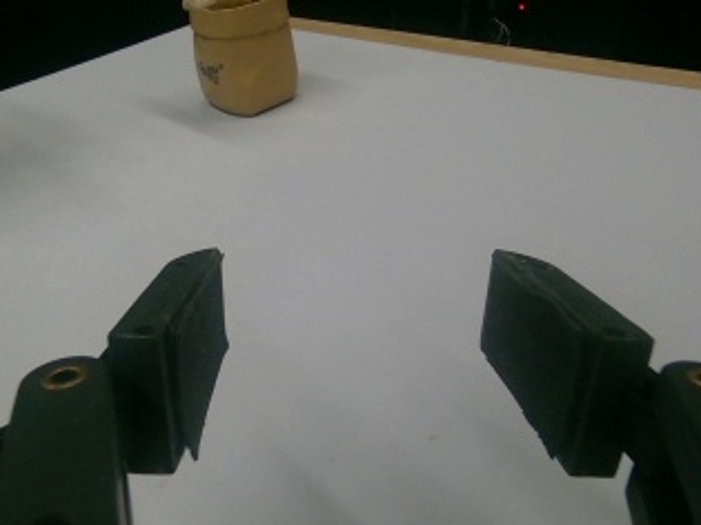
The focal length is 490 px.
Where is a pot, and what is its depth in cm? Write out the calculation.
Pixel: (245, 54)
Edges: (197, 62), (292, 46)
Size in pixels = √((292 - 197)² + (62 - 46)²) = 96 px
Physical size ≈ 7.2 cm
Distance from the camera = focal length · physical size / size in pixels = 490 · 7.2 / 96 = 36.8 cm
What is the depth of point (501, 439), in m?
0.156
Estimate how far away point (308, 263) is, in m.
0.233
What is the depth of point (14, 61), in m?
0.760
